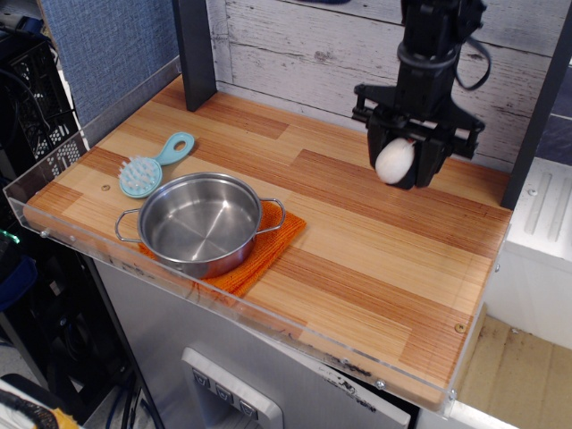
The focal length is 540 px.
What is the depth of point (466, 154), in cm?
40.5
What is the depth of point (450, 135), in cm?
40.4
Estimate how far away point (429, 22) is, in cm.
35.4
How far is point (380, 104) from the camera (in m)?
0.432
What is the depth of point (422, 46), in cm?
36.7
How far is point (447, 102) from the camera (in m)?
0.413
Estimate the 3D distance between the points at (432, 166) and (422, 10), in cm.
11.9
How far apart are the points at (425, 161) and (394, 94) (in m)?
0.057
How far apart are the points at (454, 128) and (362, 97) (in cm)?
7.6
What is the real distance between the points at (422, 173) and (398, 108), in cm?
5.7
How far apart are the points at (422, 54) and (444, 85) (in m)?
0.040
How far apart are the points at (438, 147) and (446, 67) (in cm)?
6.1
